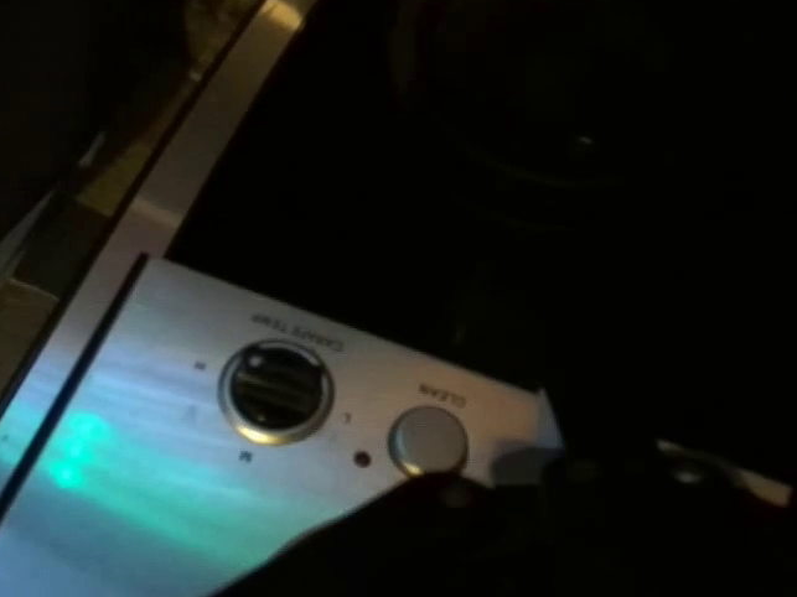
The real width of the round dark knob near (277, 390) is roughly 2.0 cm.
